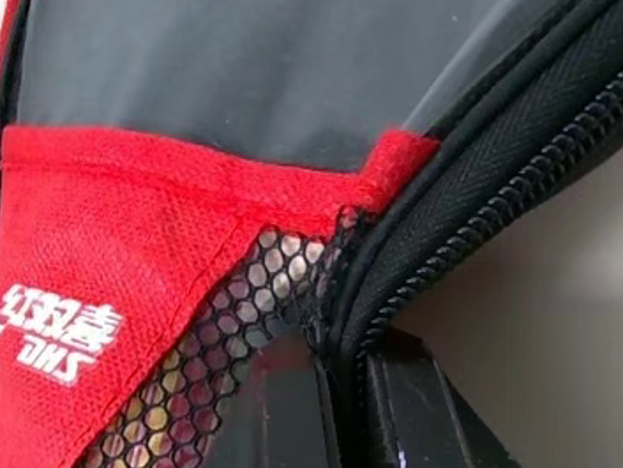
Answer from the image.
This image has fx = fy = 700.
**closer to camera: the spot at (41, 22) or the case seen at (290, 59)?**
The case seen at (290, 59) is in front.

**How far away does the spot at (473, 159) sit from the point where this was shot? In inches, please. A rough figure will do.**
Looks like 3 in.

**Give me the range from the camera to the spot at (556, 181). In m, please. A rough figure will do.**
It's about 0.08 m away.

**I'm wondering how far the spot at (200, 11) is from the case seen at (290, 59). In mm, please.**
26 mm

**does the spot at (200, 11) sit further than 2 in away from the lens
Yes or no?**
yes

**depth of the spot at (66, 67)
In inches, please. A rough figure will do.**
About 6 in.

